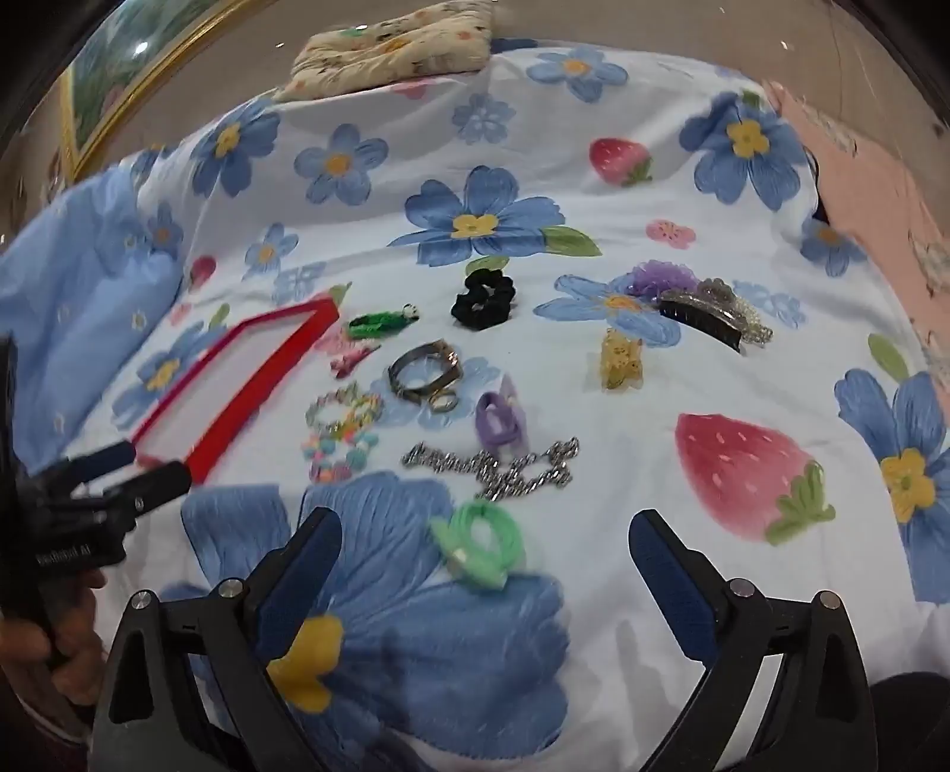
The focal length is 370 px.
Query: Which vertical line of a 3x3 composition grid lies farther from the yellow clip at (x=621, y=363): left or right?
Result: left
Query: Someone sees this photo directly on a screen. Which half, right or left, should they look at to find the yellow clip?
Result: right
